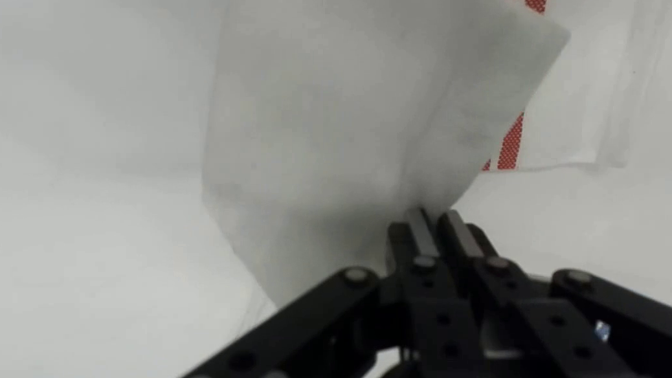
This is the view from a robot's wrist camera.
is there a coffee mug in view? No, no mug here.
Depth-wise, the spot at [120, 338] or the spot at [464, 154]: which comes first? Answer in JSON. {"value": "spot at [464, 154]"}
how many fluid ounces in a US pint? There are 16 US fluid ounces in a US pint.
At what distance from the camera does the spot at [46, 371] appear? (Unit: cm) Answer in JSON. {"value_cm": 30.4}
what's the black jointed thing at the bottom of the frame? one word Gripper
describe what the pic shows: A black robot gripper is over a piece of thin whitish material, with some red-patterned strips on another pale piece behind it and a white surface all around.
What is the distance between the camera and the spot at [330, 111]? (Unit: cm) Answer in JSON. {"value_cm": 20.4}
